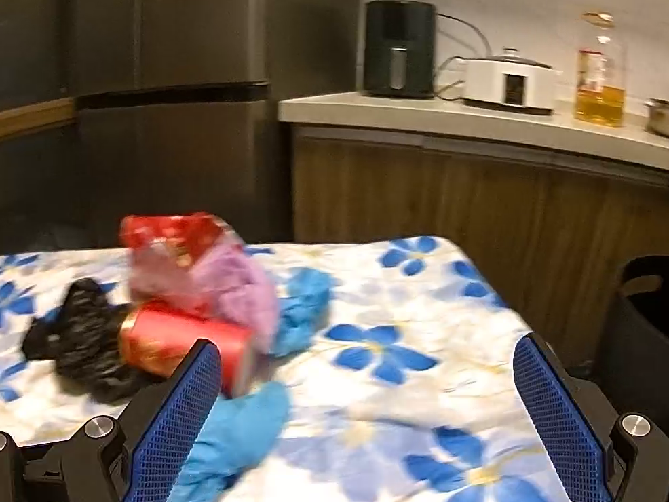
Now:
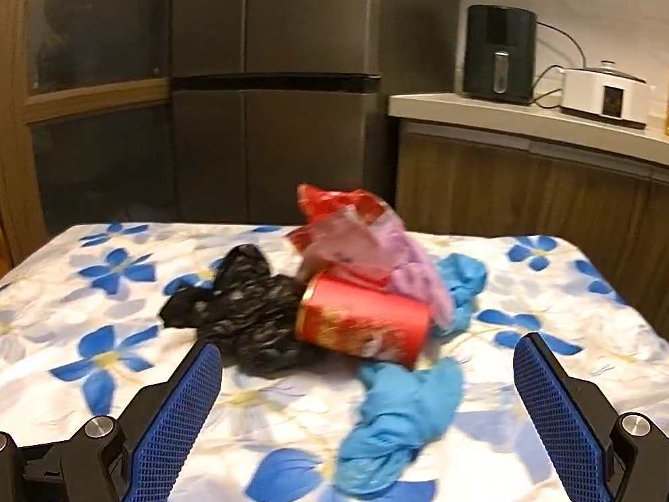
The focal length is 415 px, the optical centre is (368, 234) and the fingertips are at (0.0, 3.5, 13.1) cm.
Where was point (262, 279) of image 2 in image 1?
[102, 310]
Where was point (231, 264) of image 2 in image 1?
[71, 298]
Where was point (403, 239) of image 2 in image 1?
[235, 261]
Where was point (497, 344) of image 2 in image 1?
[337, 364]
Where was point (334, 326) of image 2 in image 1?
[153, 356]
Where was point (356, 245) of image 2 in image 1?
[168, 275]
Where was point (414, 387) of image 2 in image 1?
[227, 414]
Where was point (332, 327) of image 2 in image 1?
[151, 357]
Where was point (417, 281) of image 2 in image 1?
[241, 304]
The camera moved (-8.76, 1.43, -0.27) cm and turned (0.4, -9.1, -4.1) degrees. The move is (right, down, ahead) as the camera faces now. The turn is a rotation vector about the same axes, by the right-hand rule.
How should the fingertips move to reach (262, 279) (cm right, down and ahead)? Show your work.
Same point in image 1: (102, 310)
Lens distortion: too large to triangulate
Estimated depth: about 30.3 cm
Right of the camera: about -7.9 cm
Down from the camera: about 3.4 cm
Offset = (right, down, depth) - fingertips = (-7.9, 3.4, 30.3) - (0.0, 3.5, 13.1) = (-7.9, -0.1, 17.2) cm
Would closing now pinch that exact spot? no
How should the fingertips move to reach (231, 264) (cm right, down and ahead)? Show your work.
Same point in image 1: (71, 298)
Lens distortion: too large to triangulate
Estimated depth: about 29.0 cm
Right of the camera: about -10.0 cm
Down from the camera: about 2.2 cm
Offset = (right, down, depth) - fingertips = (-10.0, 2.2, 29.0) - (0.0, 3.5, 13.1) = (-10.0, -1.3, 15.9) cm
Would closing now pinch that exact spot? no
